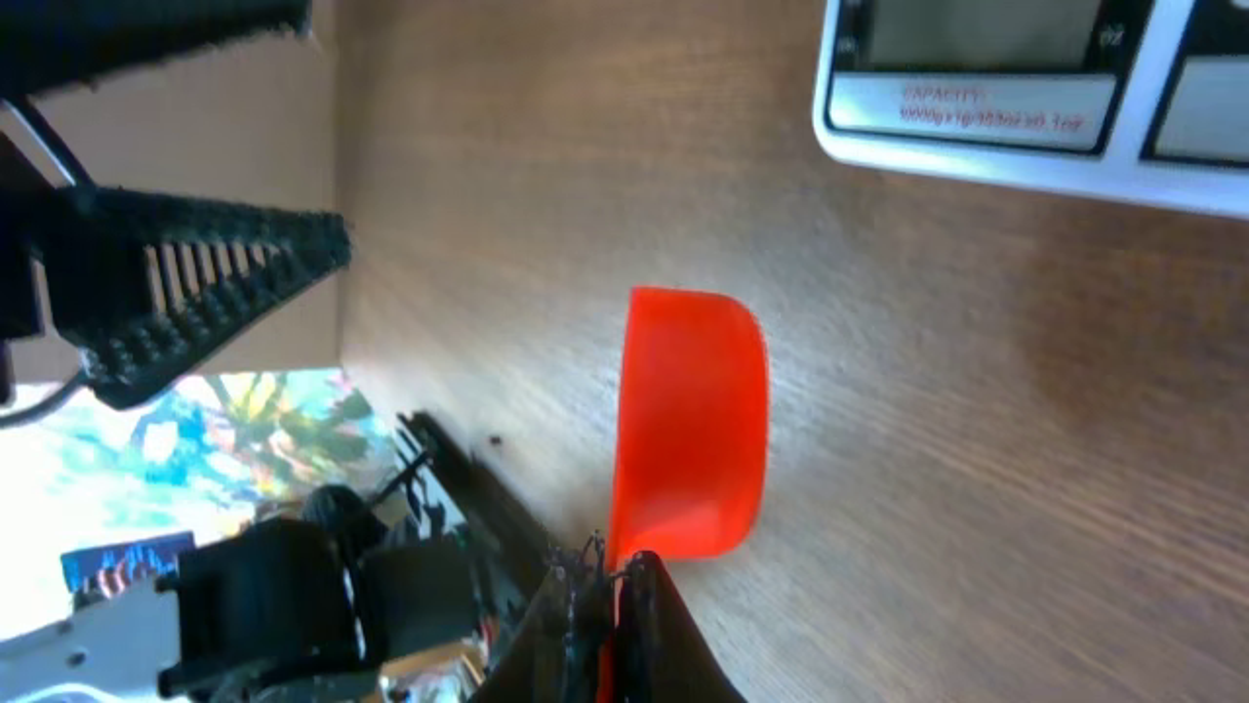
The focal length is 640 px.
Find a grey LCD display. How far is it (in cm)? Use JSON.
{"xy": [972, 36], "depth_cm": 13.5}
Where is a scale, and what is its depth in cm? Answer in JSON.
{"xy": [1064, 96], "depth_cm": 12.3}
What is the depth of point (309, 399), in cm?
225.1
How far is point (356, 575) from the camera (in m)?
0.336
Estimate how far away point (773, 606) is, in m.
0.219
